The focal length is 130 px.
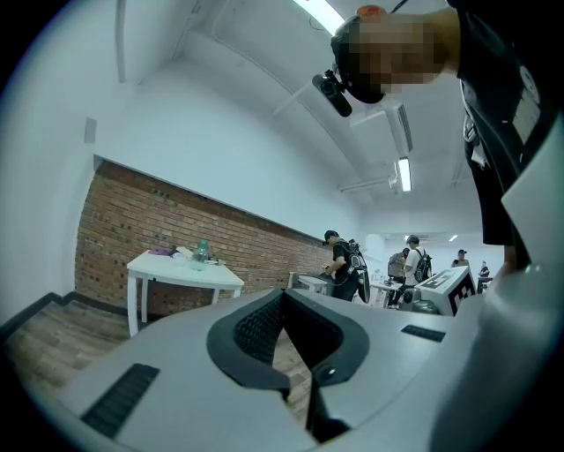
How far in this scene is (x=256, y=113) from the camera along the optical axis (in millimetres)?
1610

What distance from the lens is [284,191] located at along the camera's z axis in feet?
6.287

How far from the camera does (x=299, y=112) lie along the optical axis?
5.724 ft

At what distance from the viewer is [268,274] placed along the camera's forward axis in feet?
6.089

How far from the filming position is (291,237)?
216.4 centimetres

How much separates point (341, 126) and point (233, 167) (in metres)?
1.963

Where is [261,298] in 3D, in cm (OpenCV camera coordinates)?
(-1.5, 5.5, 9.1)

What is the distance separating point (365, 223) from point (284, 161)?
352.8 centimetres

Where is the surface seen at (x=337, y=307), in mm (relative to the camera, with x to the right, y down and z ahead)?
(35, 53, 74)

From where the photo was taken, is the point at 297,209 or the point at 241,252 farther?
the point at 297,209

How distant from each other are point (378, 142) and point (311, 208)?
1.510 m

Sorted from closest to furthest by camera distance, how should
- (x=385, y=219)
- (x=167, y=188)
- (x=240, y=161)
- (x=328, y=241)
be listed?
1. (x=167, y=188)
2. (x=240, y=161)
3. (x=328, y=241)
4. (x=385, y=219)

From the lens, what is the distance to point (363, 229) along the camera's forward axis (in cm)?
399.1

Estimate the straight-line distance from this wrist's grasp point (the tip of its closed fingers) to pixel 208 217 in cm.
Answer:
150.2

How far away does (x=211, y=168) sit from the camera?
125.7 centimetres

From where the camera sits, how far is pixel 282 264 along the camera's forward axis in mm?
2026

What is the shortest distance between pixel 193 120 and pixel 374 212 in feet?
16.055

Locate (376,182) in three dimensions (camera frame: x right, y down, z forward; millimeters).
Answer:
(2010, -893, 2413)

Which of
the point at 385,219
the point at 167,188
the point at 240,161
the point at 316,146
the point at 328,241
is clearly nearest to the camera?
the point at 167,188

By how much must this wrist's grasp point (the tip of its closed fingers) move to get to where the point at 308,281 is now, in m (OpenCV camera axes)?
(0.361, 0.711, 1.596)

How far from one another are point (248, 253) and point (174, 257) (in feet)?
2.784

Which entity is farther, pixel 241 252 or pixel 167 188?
pixel 241 252

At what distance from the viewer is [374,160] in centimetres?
186.7

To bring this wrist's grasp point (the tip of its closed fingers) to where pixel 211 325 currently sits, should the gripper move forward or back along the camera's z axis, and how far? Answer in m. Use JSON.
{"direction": "back", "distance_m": 0.055}

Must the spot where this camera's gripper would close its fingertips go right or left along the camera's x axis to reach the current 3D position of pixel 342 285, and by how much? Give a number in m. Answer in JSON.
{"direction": "right", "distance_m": 0.763}

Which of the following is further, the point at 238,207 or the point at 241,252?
the point at 241,252

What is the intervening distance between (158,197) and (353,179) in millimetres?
3755
